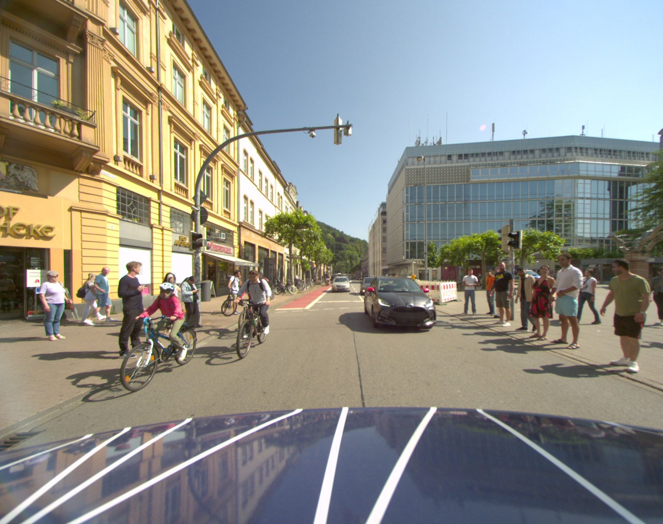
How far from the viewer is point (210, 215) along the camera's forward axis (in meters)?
18.2

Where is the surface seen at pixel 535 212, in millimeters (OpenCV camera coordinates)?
(43658, -10440, 53748)

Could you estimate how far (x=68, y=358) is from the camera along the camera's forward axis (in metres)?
5.56

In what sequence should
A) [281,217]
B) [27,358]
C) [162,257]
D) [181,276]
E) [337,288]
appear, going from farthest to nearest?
[337,288] → [281,217] → [181,276] → [162,257] → [27,358]

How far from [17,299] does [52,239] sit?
163 inches

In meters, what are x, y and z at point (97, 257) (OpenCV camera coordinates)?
(-8.45, -0.14, 10.03)

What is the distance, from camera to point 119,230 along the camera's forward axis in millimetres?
11151

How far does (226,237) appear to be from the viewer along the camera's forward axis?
22.0 metres

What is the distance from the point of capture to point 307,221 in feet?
74.1

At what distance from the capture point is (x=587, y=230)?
5267cm

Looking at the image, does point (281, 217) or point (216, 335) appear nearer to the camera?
point (216, 335)

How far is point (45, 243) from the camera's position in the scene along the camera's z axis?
9053mm

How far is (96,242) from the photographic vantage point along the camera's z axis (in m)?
10.1

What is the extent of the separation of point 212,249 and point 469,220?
5447cm

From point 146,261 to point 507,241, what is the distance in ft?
49.1

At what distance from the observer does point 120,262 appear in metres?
11.2

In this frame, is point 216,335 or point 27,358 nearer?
point 27,358

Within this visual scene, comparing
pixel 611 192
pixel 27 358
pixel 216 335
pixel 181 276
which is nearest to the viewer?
pixel 27 358

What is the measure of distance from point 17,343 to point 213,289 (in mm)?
9881

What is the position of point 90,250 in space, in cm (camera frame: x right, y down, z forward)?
(-853, -38, 989)

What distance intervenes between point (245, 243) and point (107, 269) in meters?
14.2

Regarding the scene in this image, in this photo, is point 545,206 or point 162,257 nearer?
point 162,257

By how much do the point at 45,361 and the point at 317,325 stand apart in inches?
240
